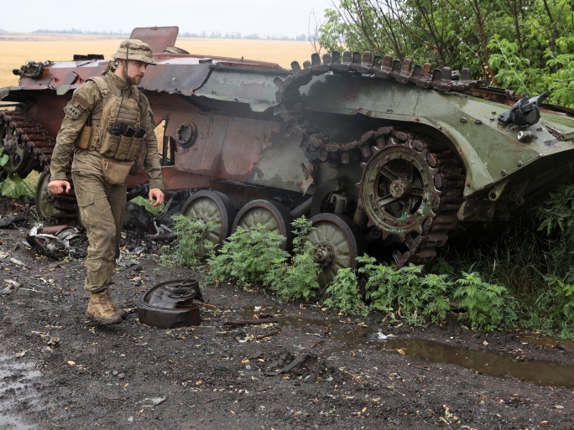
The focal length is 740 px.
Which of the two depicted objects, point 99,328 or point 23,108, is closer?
point 99,328

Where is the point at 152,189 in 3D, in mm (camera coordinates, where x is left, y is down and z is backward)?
(1158, -224, -6378)

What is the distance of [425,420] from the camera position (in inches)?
177

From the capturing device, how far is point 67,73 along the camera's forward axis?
10.7 m

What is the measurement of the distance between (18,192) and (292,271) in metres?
6.13

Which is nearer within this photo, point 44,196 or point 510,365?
point 510,365

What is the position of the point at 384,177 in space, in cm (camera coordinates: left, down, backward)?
(-92, -36, -699)

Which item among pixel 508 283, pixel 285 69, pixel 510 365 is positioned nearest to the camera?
pixel 510 365

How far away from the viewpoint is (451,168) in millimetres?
6395

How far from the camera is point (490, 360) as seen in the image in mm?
5809

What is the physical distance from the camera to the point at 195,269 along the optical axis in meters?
8.24

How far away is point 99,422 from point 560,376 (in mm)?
3339

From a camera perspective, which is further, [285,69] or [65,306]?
[285,69]

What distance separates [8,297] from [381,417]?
152 inches

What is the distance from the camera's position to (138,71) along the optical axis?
6132mm

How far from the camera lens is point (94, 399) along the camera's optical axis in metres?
4.63

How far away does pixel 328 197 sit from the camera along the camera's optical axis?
7.78 meters

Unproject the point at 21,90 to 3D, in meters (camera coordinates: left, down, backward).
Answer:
(3.86, -1.82, -10.79)

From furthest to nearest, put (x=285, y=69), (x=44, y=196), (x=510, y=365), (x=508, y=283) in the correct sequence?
(x=44, y=196) → (x=285, y=69) → (x=508, y=283) → (x=510, y=365)

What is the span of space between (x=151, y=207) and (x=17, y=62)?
146ft

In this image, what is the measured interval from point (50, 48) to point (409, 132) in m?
74.9

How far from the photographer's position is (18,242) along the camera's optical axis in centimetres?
887

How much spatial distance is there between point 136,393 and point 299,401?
1044 millimetres
